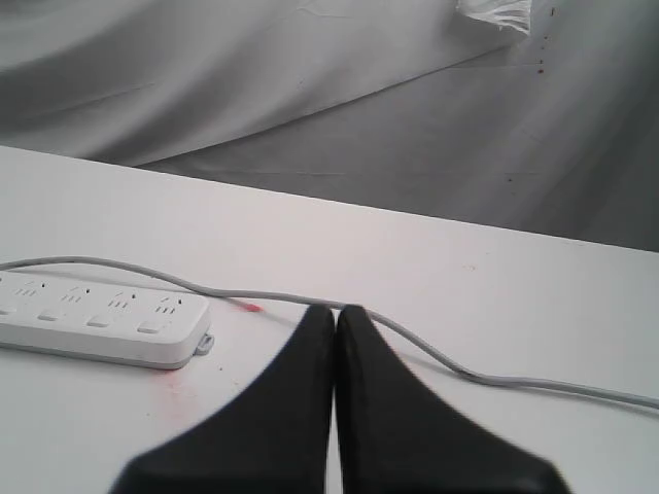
The power strip would fall on which page of a book spread, right or left, if the image is printed mirrored?
A: right
B: left
=> A: right
Scanning the photo from its right edge to its left, does the centre come before or after the switch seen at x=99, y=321?
A: after
B: before
=> B: before
